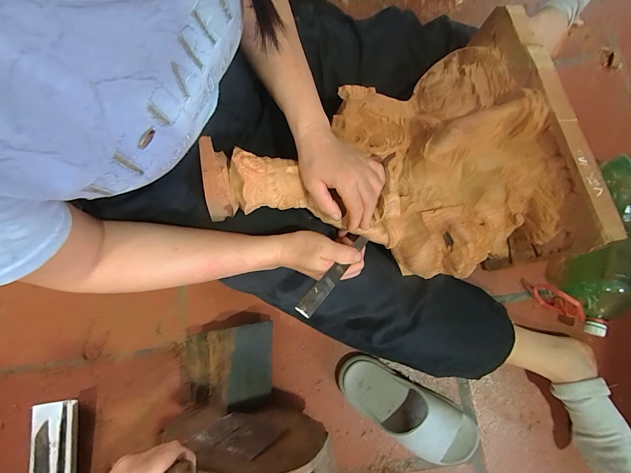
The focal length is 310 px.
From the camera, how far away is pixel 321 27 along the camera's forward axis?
1.718 ft

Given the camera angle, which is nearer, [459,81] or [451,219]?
[451,219]

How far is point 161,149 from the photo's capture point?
0.853ft

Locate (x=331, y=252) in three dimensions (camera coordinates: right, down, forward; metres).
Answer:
(0.021, 0.020, 0.381)

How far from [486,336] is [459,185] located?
0.857ft

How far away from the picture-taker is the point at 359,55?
0.542m

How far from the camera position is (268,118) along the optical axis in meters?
0.474

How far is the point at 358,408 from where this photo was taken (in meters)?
0.545

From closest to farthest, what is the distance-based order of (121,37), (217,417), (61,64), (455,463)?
(61,64)
(121,37)
(217,417)
(455,463)

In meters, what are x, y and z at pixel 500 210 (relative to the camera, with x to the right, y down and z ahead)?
(0.276, -0.038, 0.450)

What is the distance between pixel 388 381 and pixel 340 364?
0.091 metres

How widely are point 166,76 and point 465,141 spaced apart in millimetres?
357

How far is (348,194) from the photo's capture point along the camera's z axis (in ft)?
1.248

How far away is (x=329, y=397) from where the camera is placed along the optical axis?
1.879 ft

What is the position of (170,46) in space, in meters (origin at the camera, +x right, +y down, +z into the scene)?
(-0.108, -0.142, 0.236)

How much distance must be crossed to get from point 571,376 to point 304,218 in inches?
19.98

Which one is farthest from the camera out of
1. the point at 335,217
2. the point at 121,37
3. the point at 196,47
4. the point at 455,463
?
the point at 455,463

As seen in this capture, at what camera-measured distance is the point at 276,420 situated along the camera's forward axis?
0.494 m

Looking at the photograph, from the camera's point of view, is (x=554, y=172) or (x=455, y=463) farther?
(x=455, y=463)

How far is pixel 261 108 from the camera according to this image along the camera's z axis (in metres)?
0.462

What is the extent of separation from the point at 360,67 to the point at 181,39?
15.30 inches

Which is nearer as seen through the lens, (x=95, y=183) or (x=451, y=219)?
(x=95, y=183)

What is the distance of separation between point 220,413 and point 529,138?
2.101ft
